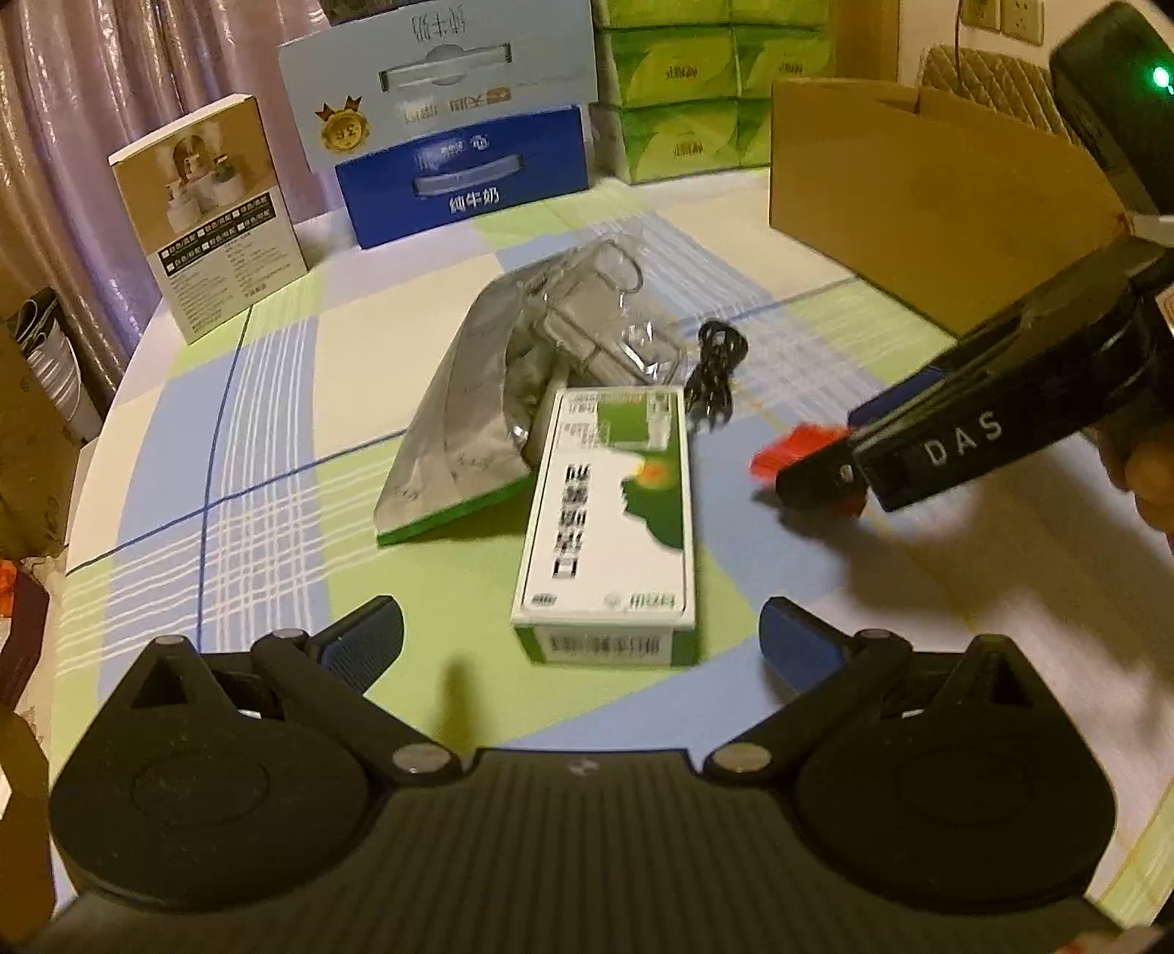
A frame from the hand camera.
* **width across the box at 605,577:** 5.5 cm
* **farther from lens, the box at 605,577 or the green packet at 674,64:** the green packet
